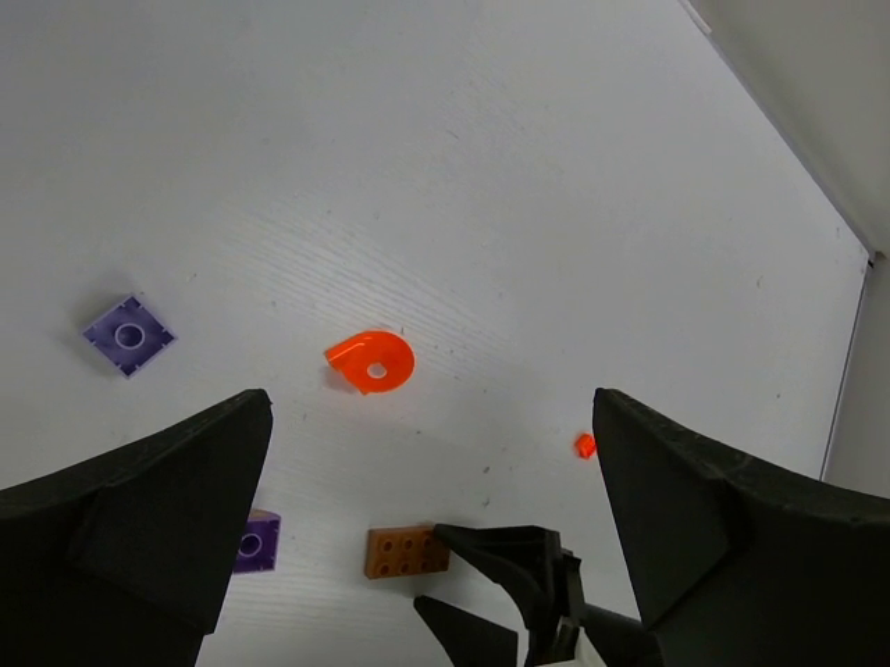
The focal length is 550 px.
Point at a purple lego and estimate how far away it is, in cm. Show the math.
Pixel: (128, 334)
Edge pixels: (106, 313), (151, 358)
Size in pixels = sqrt((151 - 106)^2 + (358 - 313)^2) = 64 px
Actual size: about 3.1 cm
Depth = focal length * actual size / size in pixels = 550 * 3.1 / 64 = 26.6 cm
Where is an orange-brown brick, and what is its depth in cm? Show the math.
Pixel: (399, 552)
Edge pixels: (405, 526), (408, 573)
Size in pixels = sqrt((408 - 405)^2 + (573 - 526)^2) = 47 px
Actual size: about 3.3 cm
Depth = focal length * actual size / size in pixels = 550 * 3.3 / 47 = 38.6 cm
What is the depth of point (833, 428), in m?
0.772
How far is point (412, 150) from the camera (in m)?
0.378
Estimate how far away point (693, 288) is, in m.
0.562
